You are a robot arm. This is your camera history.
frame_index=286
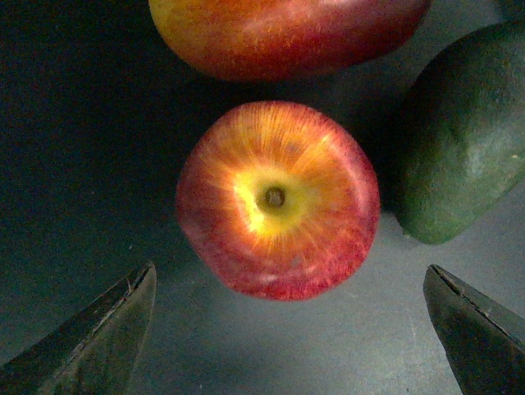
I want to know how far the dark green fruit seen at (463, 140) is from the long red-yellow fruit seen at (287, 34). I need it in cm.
7.5 cm
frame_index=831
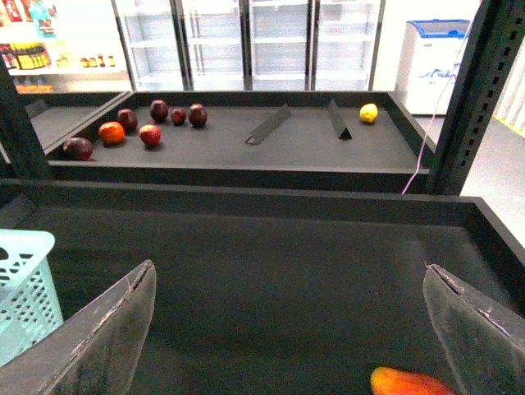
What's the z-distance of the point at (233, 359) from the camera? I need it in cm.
51.0 cm
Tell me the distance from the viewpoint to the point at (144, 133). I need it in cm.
117.6 cm
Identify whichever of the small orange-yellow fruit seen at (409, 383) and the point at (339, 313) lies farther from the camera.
The point at (339, 313)
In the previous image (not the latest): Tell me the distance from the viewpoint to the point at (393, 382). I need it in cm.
17.2 cm
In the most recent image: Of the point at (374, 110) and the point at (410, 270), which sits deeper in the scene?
The point at (374, 110)
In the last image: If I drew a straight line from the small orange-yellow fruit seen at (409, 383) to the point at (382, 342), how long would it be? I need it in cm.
9.8 cm
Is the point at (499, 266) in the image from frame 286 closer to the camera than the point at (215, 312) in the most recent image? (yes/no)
Yes
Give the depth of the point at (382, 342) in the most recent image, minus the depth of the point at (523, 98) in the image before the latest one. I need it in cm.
41.5 cm
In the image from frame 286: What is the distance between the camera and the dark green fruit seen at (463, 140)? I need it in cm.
12.0 cm
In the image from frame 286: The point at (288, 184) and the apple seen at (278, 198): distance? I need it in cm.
0.6 cm
